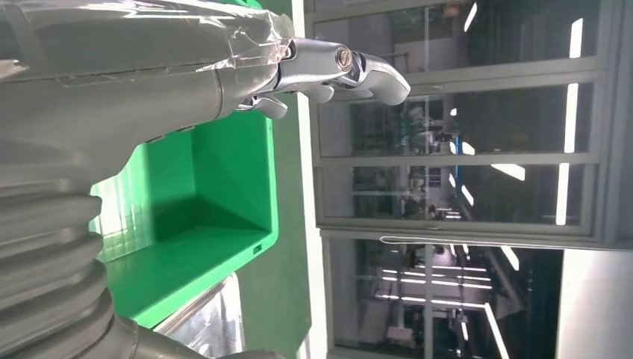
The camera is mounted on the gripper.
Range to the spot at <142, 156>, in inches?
13.5 in
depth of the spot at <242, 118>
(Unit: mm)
382 mm
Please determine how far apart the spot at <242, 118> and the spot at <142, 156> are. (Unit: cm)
11.6 cm
